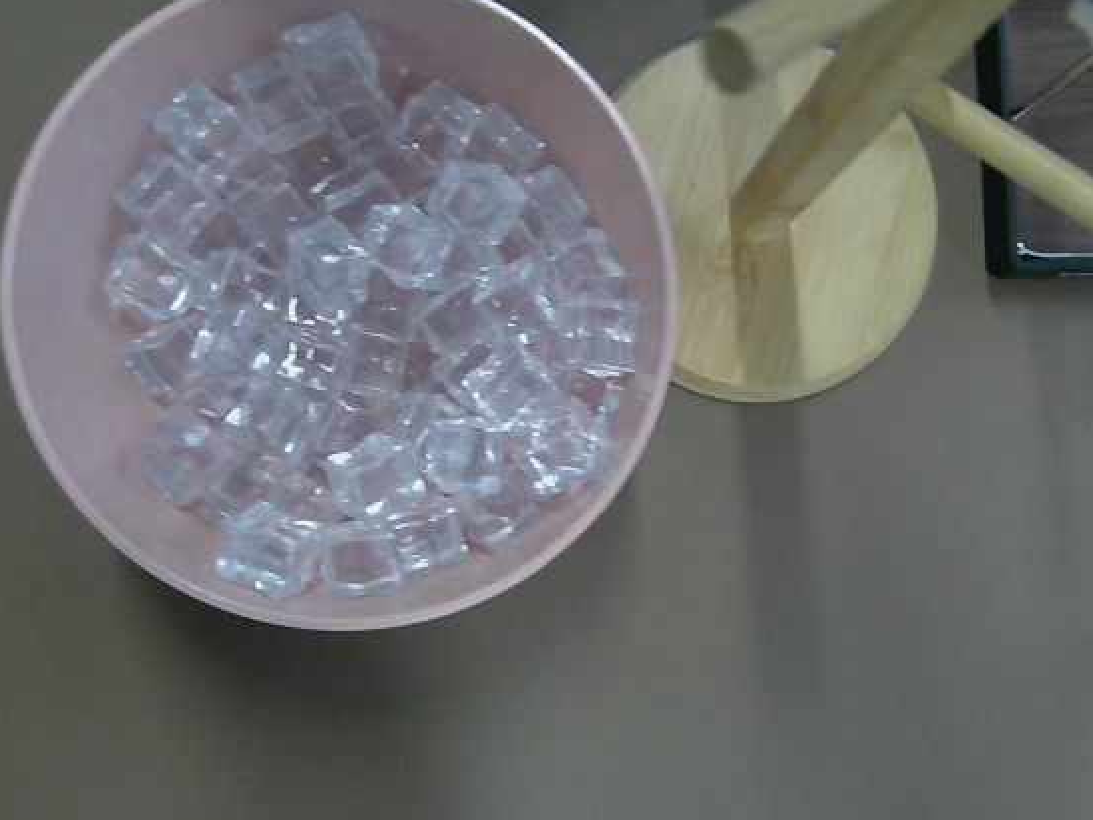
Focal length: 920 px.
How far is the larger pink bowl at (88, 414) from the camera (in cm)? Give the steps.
Physical span ≈ 19.7 cm
Edge pixels: (0, 311), (675, 311)
Span in the image = 675 - 0 = 675 px
Depth = focal length * physical span / span in the image = 920 * 19.7 / 675 = 26.9 cm
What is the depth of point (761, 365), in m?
0.370
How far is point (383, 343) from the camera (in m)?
0.326
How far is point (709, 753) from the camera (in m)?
0.373
